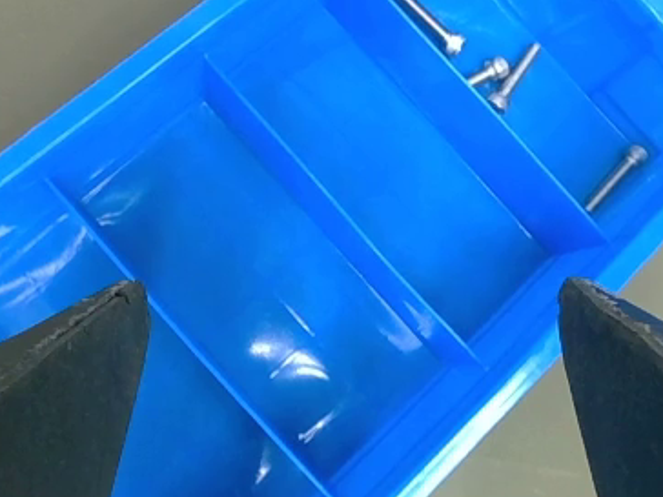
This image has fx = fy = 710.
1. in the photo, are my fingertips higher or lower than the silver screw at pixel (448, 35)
Lower.
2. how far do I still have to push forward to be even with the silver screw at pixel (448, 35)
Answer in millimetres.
233
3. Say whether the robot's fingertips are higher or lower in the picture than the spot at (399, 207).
Lower.
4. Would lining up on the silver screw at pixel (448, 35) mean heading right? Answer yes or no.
Yes.
